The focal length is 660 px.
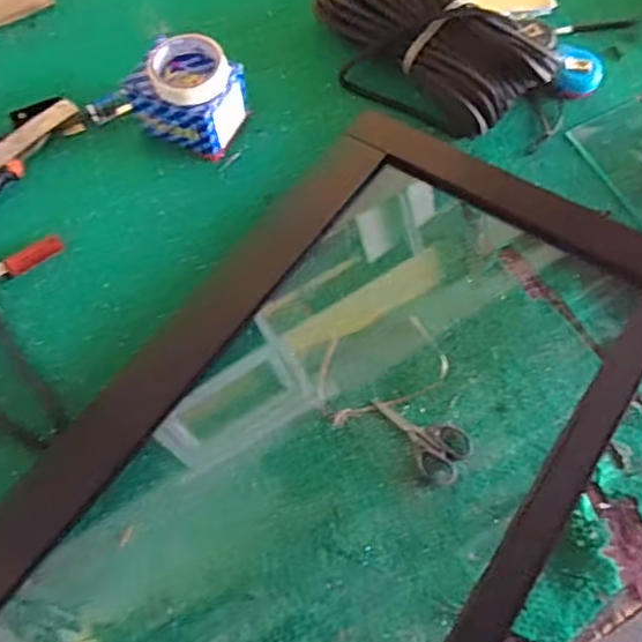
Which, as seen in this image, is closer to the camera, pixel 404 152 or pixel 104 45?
pixel 404 152

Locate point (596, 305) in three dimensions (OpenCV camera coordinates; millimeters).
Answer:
(324, -19, 752)

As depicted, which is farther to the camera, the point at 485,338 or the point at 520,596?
the point at 485,338

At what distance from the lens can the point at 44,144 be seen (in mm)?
852

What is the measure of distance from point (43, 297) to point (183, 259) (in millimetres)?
161

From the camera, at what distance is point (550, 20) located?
0.938 m

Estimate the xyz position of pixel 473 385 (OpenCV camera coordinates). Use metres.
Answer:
(0.170, 0.070, 0.722)

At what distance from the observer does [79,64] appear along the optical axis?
2.966 feet

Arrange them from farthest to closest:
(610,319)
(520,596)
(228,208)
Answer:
(228,208) → (610,319) → (520,596)

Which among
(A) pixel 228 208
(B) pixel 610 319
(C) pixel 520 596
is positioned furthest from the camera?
(A) pixel 228 208

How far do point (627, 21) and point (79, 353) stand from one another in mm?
908

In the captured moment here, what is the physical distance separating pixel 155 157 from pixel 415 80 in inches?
14.07

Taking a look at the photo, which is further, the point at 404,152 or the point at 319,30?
the point at 319,30

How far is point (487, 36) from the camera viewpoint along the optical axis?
2.634ft

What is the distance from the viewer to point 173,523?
2.576m

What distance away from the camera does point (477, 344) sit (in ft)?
2.432

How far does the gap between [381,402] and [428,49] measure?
46.0 cm

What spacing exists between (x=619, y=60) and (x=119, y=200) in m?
0.717

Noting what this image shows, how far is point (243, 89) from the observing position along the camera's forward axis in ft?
2.692

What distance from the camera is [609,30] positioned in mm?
926

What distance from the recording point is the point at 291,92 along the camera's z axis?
0.889 m

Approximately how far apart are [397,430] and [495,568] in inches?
6.90

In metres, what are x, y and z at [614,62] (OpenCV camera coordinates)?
(0.421, -0.370, 0.891)
